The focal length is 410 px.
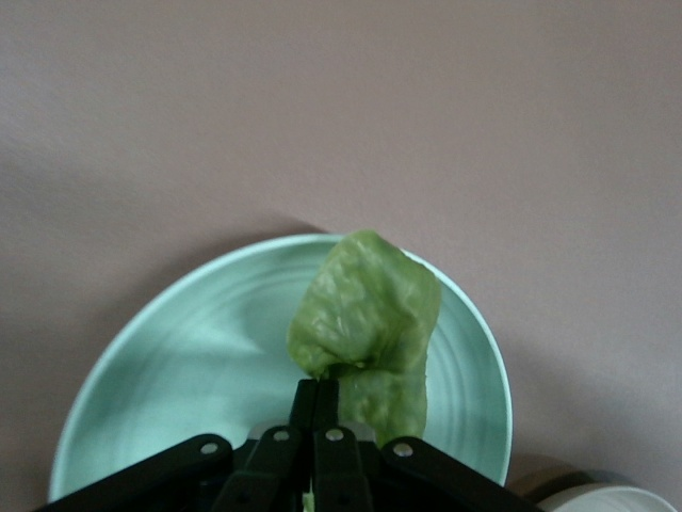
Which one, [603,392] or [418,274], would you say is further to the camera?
[603,392]

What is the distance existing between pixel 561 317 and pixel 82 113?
0.269m

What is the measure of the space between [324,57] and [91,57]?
9.6 centimetres

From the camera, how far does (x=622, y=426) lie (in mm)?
278

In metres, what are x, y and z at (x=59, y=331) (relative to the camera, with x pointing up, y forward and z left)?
(-0.027, 0.158, 0.110)

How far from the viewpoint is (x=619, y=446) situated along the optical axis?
0.278 m

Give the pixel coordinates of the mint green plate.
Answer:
(193,353)

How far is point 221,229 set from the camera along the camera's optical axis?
0.585ft

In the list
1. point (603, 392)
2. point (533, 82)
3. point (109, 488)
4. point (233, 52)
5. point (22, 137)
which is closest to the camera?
point (109, 488)

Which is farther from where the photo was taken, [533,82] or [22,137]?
[533,82]

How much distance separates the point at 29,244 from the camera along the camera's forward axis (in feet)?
0.504

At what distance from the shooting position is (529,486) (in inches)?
9.84

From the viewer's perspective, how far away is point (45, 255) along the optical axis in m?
0.156

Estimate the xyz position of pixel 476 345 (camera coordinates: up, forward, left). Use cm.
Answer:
(-4.2, 20.6, -6.6)

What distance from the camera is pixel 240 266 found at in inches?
6.46

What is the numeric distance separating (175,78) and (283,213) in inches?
2.80

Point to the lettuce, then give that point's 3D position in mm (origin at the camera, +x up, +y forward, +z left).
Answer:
[368, 321], at (-23, 155, -9)

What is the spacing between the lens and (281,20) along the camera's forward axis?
18.3cm

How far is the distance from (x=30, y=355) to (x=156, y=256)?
58 mm
